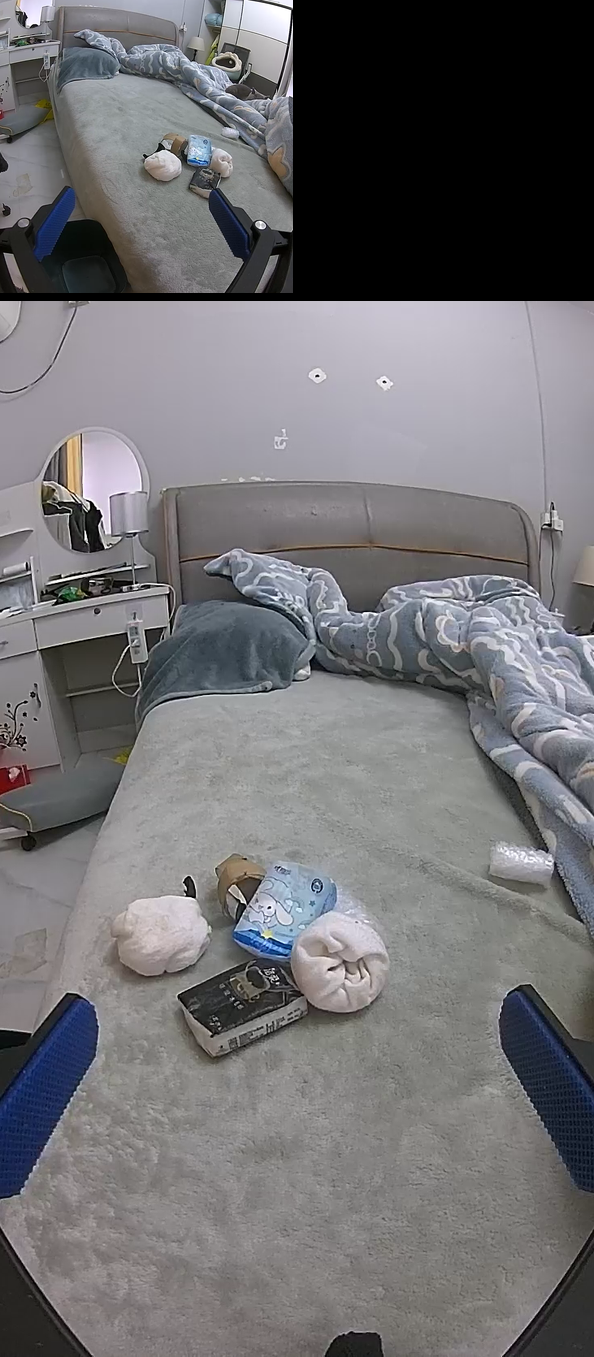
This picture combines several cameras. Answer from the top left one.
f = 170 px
(1) which one is more distant the white vanity desk at x=28, y=51 or the black packet at x=204, y=180
[a] the white vanity desk
[b] the black packet
Solution: [a] the white vanity desk
(2) What's nearer the camera in this picture, the white wad at x=163, y=166 or point x=129, y=58?
[a] point x=129, y=58
[b] the white wad at x=163, y=166
Solution: [b] the white wad at x=163, y=166
(3) How far back from the lens is the blue-and-white tissue pack at x=198, y=150?
[a] 3978 mm
[b] 383 mm
[c] 1823 mm
[d] 836 mm
Solution: [b] 383 mm
(4) Give me the range from the camera to the low stool at x=20, y=122.
[a] 2142 mm
[b] 9872 mm
[c] 998 mm
[d] 4598 mm
Solution: [c] 998 mm
(5) Is the grey bed at x=115, y=124 at a shallower depth than the white roll at x=223, y=161?
[a] No
[b] Yes
Solution: [a] No
(6) How far is point x=17, y=69 from me, looking through this camera?
[a] 1186 mm
[b] 718 mm
Solution: [a] 1186 mm
